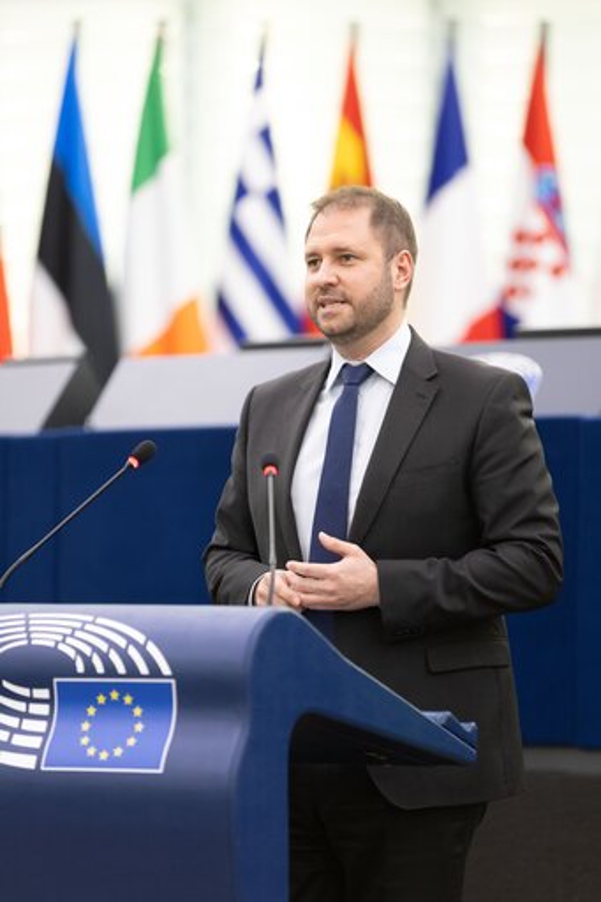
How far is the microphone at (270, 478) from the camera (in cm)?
476.2
